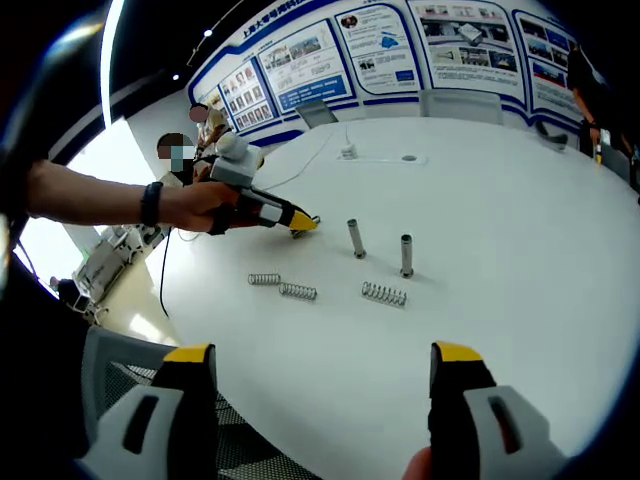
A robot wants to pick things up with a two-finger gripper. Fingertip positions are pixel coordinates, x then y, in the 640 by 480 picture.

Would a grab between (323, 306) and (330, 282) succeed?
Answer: No

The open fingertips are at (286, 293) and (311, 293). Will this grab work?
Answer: No

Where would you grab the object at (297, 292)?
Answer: [[292, 304], [303, 282]]

